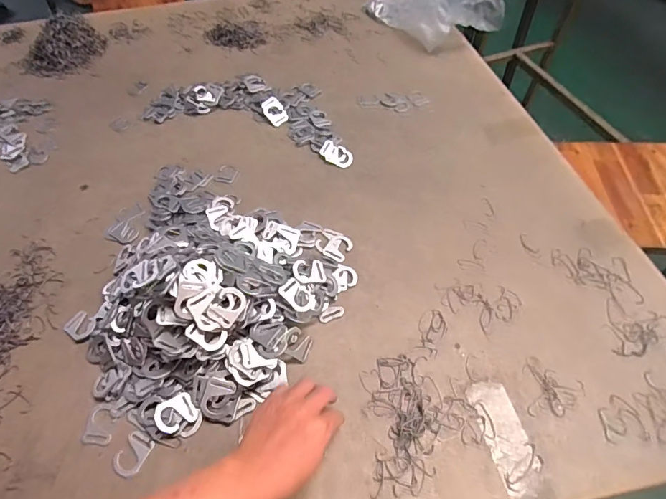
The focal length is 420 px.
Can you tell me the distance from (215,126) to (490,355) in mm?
604

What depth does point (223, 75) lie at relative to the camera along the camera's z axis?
0.880 m

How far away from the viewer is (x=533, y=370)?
53.2cm

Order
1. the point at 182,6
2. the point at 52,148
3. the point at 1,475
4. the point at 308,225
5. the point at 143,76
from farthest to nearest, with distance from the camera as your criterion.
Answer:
1. the point at 182,6
2. the point at 143,76
3. the point at 52,148
4. the point at 308,225
5. the point at 1,475

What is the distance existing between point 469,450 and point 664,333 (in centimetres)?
30.0

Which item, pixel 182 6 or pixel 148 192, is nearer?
pixel 148 192

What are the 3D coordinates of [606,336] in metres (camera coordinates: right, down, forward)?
(0.343, 0.110, 0.567)

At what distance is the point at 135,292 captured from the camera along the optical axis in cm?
48.1

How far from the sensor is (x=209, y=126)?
2.584ft

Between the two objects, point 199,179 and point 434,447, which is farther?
point 199,179

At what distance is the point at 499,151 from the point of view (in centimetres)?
74.6

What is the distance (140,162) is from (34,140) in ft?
0.721

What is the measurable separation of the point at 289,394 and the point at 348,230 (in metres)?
0.299

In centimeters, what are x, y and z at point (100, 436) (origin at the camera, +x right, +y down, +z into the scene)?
(-26.7, 21.5, 46.8)

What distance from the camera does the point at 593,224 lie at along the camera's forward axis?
669mm

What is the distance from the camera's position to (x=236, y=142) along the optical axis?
764 mm

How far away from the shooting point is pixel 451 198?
27.02 inches

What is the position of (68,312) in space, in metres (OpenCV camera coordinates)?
(-0.364, 0.087, 0.555)

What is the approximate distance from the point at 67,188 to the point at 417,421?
0.662 m

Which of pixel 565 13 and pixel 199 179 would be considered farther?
pixel 565 13

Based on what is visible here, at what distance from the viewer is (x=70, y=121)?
78.9cm

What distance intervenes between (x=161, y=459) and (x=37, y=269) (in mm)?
349

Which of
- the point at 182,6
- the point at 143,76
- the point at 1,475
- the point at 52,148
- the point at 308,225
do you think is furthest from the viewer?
the point at 182,6
